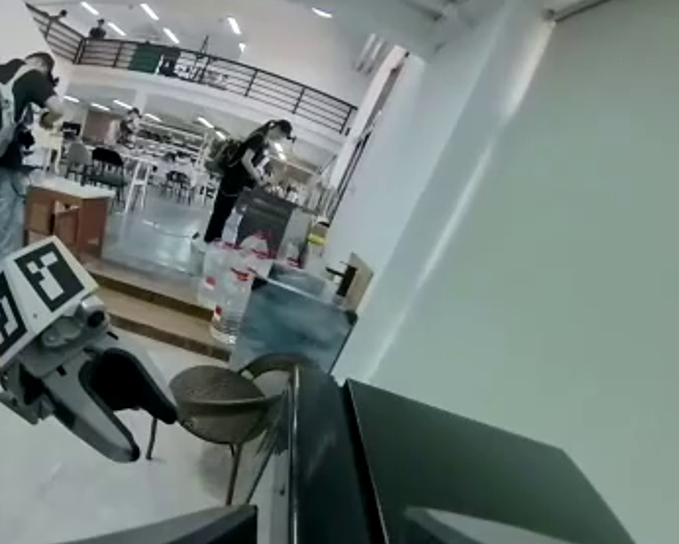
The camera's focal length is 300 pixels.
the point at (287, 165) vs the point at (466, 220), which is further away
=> The point at (287, 165) is further away.
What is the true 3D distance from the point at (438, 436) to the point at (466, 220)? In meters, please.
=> Roughly 1.25 m in a straight line.
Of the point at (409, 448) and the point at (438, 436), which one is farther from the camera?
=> That's the point at (438, 436).
